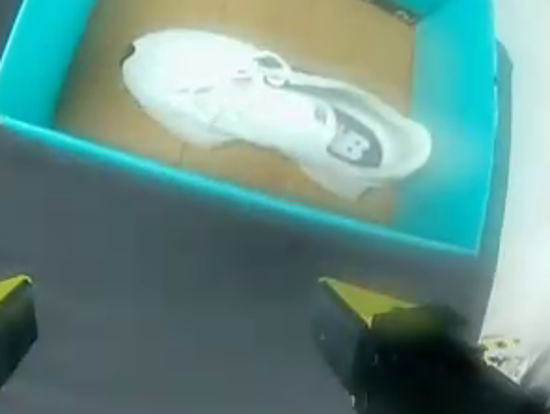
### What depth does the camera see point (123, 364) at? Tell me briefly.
Along the camera's viewing axis, point (123, 364) is 0.385m out.

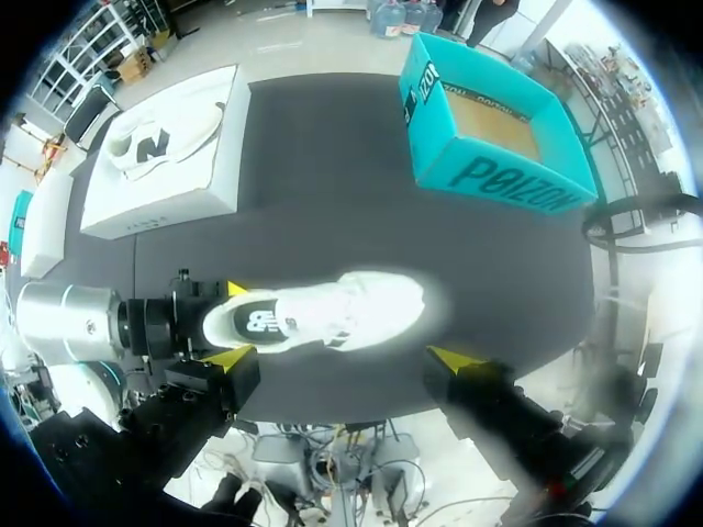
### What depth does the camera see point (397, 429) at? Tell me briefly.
Along the camera's viewing axis, point (397, 429) is 0.977m out.

